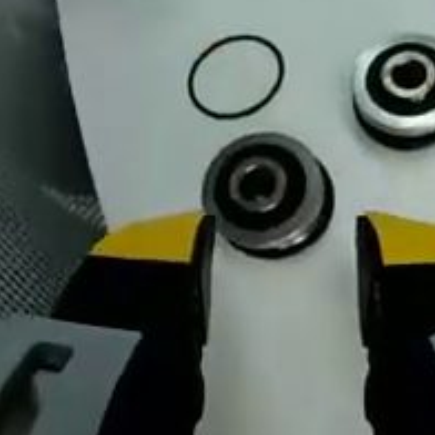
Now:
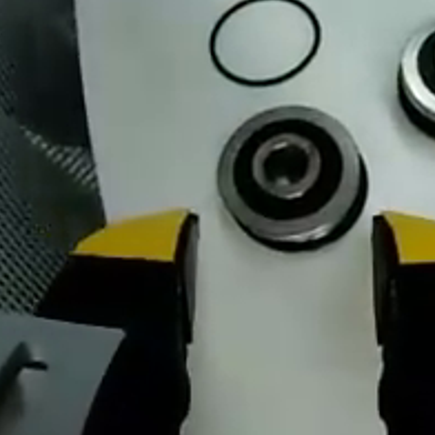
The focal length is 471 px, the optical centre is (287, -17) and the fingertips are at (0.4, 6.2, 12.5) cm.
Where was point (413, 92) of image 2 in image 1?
[365, 108]
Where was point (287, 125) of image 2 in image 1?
[256, 149]
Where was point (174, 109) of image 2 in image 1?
[162, 143]
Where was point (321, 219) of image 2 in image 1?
[292, 228]
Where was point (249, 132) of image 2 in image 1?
[225, 157]
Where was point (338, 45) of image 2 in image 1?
[300, 74]
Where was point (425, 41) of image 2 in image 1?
[371, 62]
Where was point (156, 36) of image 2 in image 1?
[141, 82]
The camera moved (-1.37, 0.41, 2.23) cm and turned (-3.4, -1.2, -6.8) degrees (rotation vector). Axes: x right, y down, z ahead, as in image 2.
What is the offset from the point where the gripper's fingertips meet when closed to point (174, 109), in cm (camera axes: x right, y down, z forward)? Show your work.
Match in image 1: (162, 143)
Lens distortion: too large to triangulate
Depth by eye ≈ 16.6 cm
Right of the camera ≈ -4.2 cm
Down from the camera ≈ 4.7 cm
From the fingertips = (right, down, depth) − fingertips = (-4.2, 4.7, 16.6) − (0.4, 6.2, 12.5) = (-4.6, -1.5, 4.1) cm
Between the fingers? no
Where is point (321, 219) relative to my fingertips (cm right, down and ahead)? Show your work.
Match in image 1: (292, 228)
Lens distortion: too large to triangulate
Depth by eye ≈ 11.7 cm
Right of the camera ≈ 0.9 cm
Down from the camera ≈ 6.4 cm
From the fingertips = (right, down, depth) − fingertips = (0.9, 6.4, 11.7) − (0.4, 6.2, 12.5) = (0.5, 0.2, -0.8) cm
Between the fingers? yes
